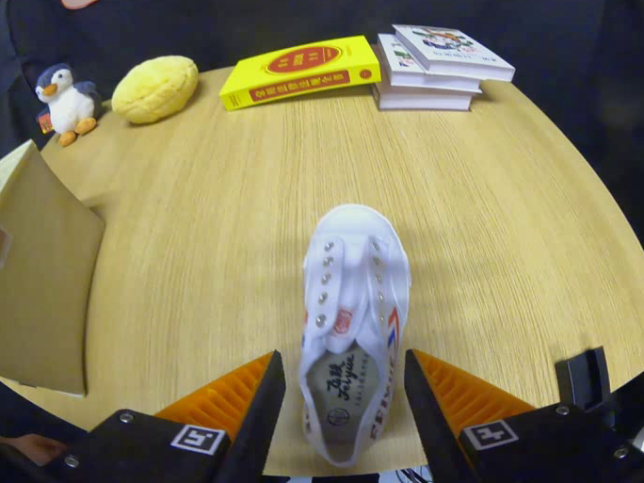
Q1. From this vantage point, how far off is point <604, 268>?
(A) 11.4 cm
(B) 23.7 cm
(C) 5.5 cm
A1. B

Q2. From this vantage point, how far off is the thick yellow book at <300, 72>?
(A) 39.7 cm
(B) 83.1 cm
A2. A

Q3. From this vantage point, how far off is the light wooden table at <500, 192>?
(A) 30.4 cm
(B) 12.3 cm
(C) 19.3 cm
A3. A

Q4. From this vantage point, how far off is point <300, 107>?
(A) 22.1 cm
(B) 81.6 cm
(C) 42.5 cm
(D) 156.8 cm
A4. C

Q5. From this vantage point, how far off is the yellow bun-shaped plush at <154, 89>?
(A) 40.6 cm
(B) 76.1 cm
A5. A

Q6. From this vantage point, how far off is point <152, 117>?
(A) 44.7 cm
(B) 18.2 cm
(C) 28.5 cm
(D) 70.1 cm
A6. A

